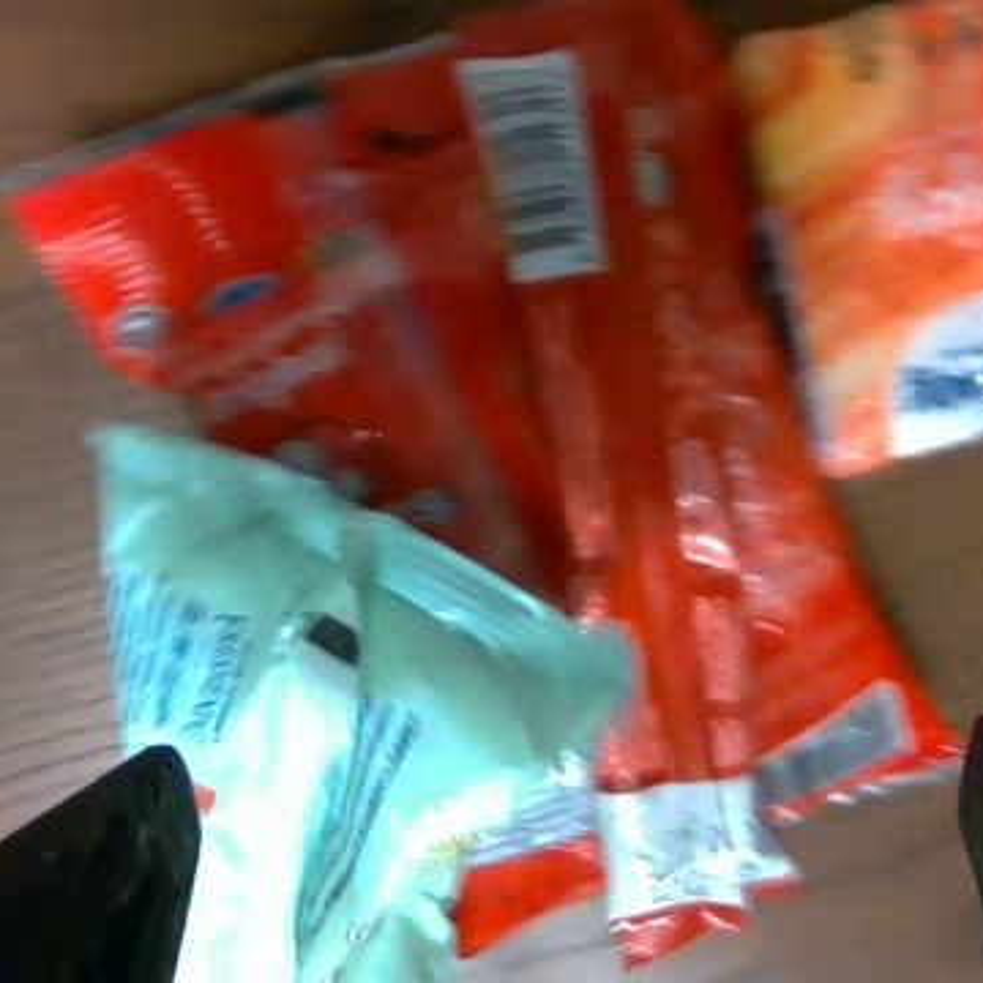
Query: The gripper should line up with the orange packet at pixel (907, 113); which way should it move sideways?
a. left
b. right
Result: b
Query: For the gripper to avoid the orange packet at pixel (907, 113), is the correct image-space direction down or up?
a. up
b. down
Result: b
